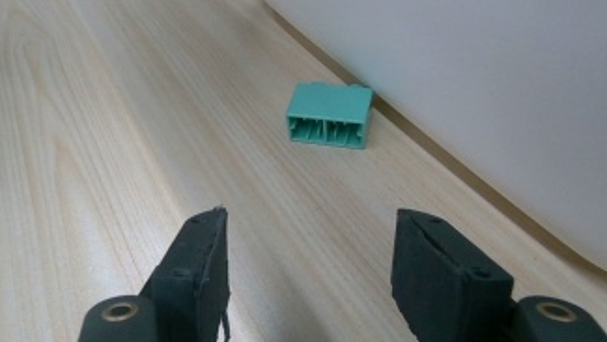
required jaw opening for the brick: 31 millimeters
